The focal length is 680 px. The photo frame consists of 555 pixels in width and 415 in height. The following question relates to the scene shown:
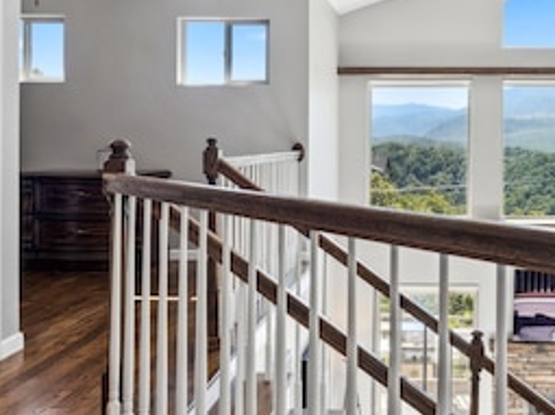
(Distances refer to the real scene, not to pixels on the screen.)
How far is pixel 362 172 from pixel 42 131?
3289mm

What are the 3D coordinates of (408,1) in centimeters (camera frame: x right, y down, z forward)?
(150, -239, 757)

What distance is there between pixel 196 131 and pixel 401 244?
5.12 meters

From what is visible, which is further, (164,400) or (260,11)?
(260,11)

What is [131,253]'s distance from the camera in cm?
228

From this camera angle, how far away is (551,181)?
759 cm

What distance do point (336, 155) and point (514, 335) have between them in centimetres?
289

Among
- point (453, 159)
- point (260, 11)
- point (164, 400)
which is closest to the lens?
point (164, 400)

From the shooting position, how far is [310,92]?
19.7ft

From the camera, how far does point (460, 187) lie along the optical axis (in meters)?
7.77

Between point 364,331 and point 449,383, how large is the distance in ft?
18.8

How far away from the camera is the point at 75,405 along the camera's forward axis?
3.08 meters

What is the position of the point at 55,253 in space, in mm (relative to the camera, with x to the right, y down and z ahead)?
(-1707, 335, 6054)

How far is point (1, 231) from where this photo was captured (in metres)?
3.61

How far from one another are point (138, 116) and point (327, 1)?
7.13 ft

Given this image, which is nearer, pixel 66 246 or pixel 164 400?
pixel 164 400

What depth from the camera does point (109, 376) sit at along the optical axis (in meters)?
2.41

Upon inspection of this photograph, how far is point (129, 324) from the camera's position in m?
2.27

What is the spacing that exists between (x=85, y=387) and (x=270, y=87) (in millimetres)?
3328

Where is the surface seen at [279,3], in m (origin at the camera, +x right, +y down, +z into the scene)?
(0.03, -1.76, 5.84)

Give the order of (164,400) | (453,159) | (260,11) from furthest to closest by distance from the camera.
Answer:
(453,159) → (260,11) → (164,400)

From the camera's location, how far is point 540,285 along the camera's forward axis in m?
7.52
